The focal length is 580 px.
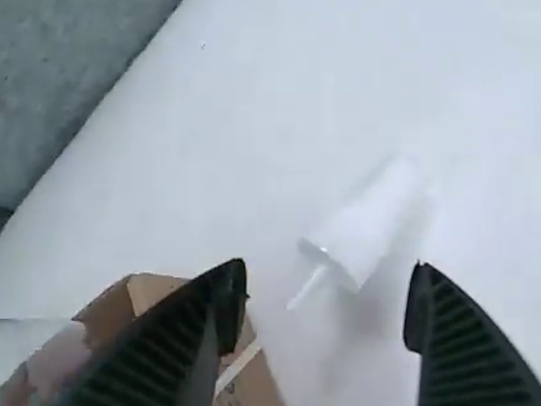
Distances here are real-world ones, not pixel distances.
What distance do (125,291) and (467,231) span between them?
104 mm

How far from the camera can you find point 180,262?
254 millimetres

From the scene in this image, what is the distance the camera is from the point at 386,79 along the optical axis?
0.21m

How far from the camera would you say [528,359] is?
0.15 m

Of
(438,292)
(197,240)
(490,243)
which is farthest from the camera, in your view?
(197,240)

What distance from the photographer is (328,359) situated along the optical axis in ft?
0.63

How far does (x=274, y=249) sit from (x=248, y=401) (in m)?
0.06

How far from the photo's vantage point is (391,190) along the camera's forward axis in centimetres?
18.7

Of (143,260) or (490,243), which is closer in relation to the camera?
(490,243)

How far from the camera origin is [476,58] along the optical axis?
0.18 meters

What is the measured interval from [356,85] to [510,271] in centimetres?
9.1

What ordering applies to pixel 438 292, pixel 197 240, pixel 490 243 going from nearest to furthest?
pixel 438 292 → pixel 490 243 → pixel 197 240

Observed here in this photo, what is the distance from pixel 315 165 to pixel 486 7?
79mm

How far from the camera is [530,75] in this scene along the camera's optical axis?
0.17 m

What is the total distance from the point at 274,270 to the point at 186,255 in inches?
2.06

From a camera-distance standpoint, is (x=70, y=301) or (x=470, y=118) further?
(x=70, y=301)

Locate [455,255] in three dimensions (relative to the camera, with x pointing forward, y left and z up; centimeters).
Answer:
(17.3, -5.6, -1.6)

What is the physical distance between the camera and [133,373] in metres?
0.10

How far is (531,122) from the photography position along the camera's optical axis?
0.552ft

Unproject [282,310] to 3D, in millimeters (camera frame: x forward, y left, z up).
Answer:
(208, -4, -39)

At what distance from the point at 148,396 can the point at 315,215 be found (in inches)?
5.04

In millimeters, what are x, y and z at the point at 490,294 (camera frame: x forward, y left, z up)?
(165, -63, -26)
